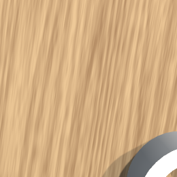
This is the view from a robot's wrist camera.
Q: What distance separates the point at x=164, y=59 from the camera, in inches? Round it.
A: It's 6 inches away.
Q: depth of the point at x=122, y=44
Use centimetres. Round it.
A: Maybe 15 centimetres.
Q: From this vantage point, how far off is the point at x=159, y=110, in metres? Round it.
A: Depth: 0.16 metres.
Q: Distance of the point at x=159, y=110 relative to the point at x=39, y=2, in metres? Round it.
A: Approximately 0.08 metres.
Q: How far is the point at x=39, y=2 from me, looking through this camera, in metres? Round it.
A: Approximately 0.14 metres.
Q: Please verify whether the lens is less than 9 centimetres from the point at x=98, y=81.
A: No
